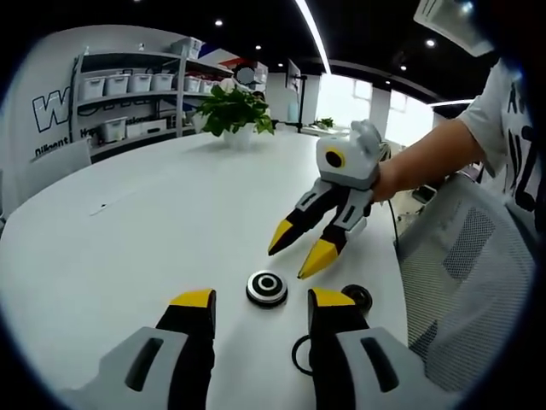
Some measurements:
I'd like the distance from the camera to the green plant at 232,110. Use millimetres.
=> 681 millimetres.
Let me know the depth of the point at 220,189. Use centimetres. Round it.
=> 41 centimetres.
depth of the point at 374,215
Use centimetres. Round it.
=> 37 centimetres.
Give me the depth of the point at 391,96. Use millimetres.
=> 3690 millimetres.
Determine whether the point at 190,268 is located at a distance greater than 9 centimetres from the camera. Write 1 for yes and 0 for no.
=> 1
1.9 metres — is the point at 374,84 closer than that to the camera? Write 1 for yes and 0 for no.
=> 0
